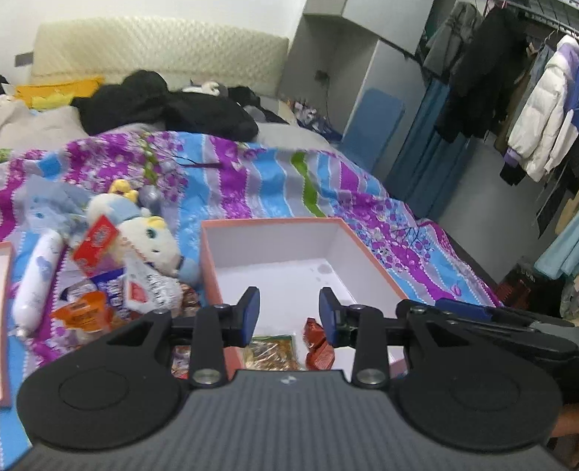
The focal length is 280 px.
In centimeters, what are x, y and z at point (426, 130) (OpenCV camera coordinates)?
(121.1, -92.2, 211.7)

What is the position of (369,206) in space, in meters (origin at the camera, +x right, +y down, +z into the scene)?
(0.267, -0.098, 0.907)

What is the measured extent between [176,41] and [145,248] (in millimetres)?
1679

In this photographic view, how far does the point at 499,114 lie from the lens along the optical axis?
1117 millimetres

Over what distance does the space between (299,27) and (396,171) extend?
1.547 m

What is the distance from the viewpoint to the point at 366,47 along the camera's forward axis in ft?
5.249

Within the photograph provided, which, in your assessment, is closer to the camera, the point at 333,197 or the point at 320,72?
the point at 333,197

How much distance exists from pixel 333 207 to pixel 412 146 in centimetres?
184.5

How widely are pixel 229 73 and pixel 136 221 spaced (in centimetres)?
166.7

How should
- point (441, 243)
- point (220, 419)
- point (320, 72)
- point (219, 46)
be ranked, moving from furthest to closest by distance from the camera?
point (320, 72), point (219, 46), point (441, 243), point (220, 419)

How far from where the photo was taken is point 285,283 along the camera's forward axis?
0.583 metres

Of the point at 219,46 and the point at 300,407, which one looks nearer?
the point at 300,407

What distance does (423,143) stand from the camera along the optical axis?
2176 millimetres

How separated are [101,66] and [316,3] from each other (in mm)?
1506

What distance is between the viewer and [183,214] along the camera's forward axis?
2.100ft

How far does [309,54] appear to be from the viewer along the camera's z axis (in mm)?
1836

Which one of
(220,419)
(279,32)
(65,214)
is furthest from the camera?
(279,32)

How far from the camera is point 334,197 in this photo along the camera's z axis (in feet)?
2.926

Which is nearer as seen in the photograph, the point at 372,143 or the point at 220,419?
the point at 220,419

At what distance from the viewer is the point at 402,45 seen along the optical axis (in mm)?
1567

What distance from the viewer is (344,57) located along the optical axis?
1.804 m

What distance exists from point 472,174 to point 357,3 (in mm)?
1621

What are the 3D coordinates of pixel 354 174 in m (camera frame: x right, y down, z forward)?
(0.233, -0.220, 0.969)
